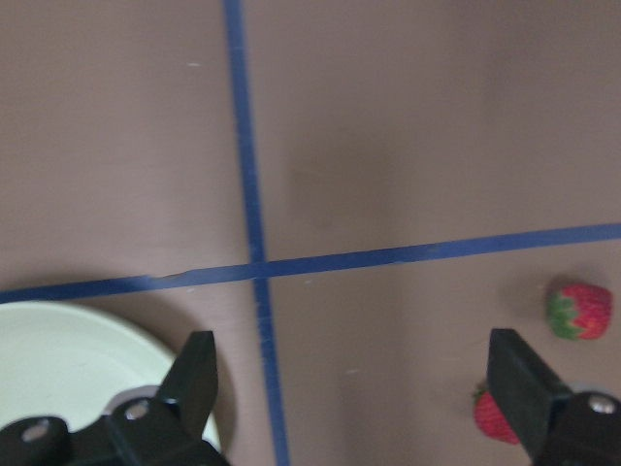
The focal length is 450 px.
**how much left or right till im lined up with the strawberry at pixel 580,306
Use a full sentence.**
The horizontal offset in the image from the tool tip to the strawberry at pixel 580,306 is 128 millimetres right.

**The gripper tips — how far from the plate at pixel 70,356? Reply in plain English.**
Straight-line range from the fingertips to the plate at pixel 70,356: 196 millimetres.

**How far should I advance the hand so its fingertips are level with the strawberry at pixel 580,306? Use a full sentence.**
Looking down the gripper's axis, the fingertips are behind the strawberry at pixel 580,306 by 86 millimetres.

